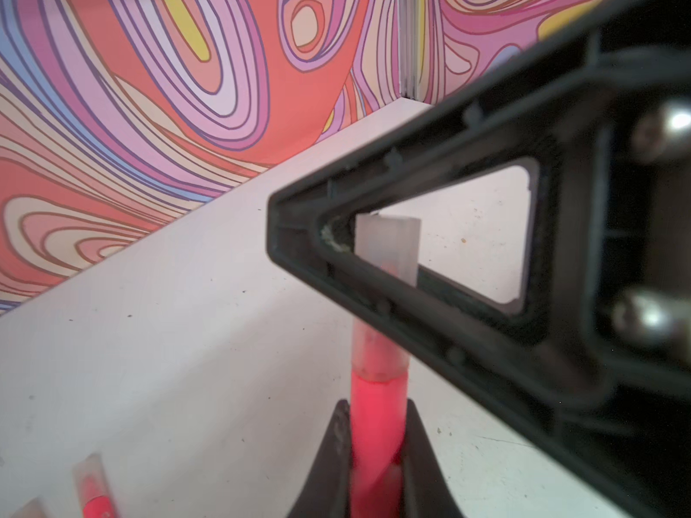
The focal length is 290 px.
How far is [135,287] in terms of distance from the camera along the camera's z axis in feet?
1.357

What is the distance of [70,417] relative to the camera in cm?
30.5

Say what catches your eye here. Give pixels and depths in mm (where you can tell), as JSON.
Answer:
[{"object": "pen cap", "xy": [387, 243]}, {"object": "pink pen", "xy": [375, 430], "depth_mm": 68}]

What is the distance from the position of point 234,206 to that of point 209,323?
0.218 m

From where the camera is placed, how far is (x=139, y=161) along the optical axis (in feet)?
1.549

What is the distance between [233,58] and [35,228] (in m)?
0.362

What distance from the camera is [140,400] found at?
30.2cm

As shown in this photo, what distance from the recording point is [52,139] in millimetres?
405

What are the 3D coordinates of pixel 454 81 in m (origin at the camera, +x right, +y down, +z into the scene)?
(0.258, -0.388, 0.651)

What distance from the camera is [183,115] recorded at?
481 millimetres

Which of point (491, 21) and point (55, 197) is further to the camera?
point (491, 21)

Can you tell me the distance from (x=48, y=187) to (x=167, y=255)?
16.3 centimetres

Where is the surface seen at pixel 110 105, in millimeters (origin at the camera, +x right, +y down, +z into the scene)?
(-320, -198, 424)

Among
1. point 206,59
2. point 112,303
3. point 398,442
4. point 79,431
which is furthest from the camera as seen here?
point 206,59

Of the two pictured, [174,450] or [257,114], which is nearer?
[174,450]

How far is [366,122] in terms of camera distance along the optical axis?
2.140ft

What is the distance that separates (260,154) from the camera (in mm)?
585

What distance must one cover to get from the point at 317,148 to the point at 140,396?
1.554 ft
